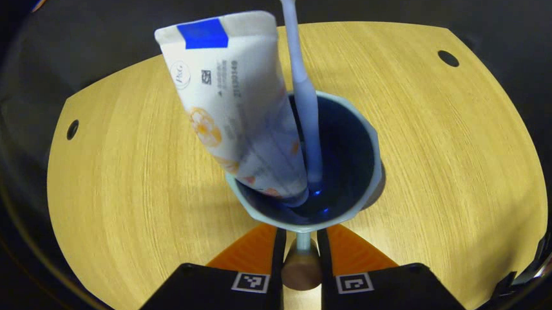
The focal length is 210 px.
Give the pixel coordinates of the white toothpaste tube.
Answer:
(229, 103)

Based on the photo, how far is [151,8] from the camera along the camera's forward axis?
217 millimetres

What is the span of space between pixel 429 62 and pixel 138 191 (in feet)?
1.673

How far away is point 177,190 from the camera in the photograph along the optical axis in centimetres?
23.0

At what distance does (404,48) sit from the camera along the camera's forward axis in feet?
0.877

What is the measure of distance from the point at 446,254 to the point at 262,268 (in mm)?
225

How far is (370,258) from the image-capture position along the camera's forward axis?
80 millimetres

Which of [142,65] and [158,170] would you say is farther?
[142,65]

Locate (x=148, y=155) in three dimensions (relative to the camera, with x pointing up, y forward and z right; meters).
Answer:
(-0.007, 0.250, -0.179)

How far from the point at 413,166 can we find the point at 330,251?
170mm

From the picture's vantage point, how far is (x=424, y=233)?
0.169m

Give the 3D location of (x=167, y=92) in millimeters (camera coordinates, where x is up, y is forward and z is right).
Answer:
(109, 288, -180)

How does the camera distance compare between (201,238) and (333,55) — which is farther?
(333,55)

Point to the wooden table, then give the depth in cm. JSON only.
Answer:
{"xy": [142, 173], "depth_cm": 24.1}

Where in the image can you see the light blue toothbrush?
[297, 58]

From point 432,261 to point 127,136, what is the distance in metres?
0.458

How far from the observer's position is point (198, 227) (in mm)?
208

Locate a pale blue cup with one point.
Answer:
[365,155]

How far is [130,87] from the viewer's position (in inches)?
12.14

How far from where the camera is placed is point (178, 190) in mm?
230

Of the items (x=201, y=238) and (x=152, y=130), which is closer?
(x=201, y=238)
